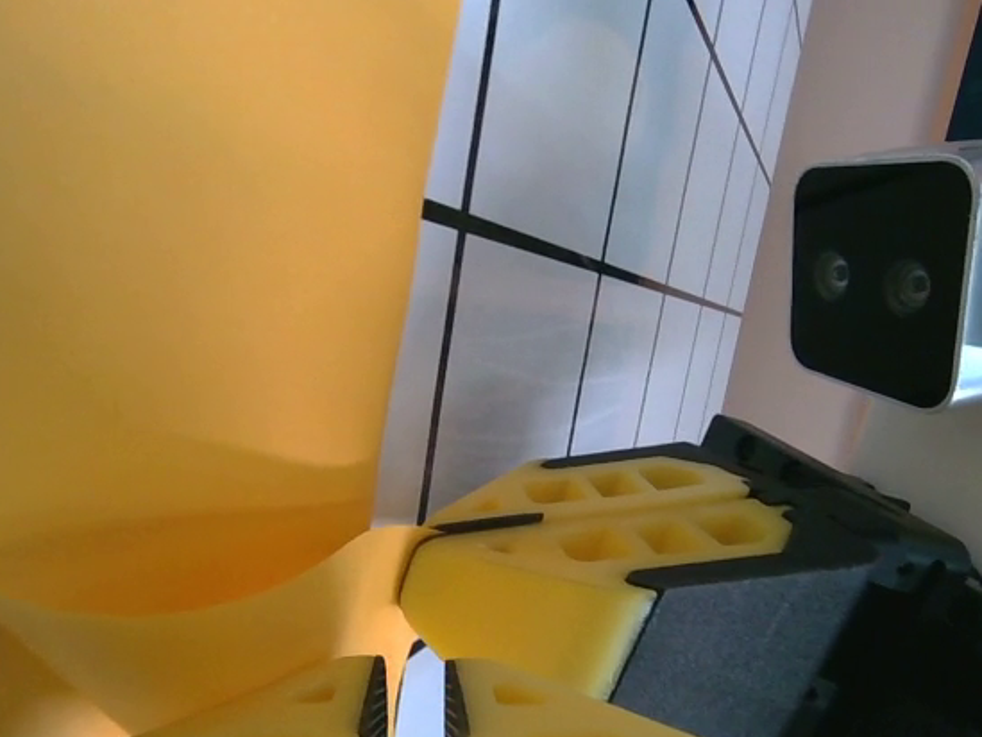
Depth to the paper at [142, 269], please. [cm]
8.5 cm

Should the TCP slide left or right to align with the paper at [142, 269]?
left

To point my fingers straight at the paper at [142, 269], up or down in my image?
up

